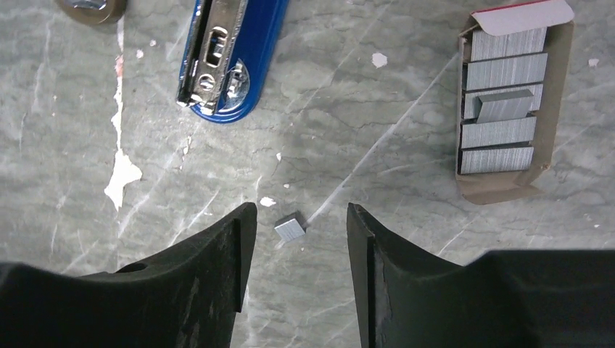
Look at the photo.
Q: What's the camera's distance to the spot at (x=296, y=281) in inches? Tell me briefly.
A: The depth is 8.0 inches.
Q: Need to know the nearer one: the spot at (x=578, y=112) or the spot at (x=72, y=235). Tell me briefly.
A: Going with the spot at (x=578, y=112).
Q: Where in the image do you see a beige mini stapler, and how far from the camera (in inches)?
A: I can't spot any beige mini stapler.
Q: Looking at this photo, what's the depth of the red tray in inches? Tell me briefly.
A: I can't see the red tray here.
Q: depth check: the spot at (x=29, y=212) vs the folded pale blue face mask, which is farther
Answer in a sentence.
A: I can't answer that: there isn't a folded pale blue face mask in the photo.
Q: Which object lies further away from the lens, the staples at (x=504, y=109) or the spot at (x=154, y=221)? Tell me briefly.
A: the spot at (x=154, y=221)
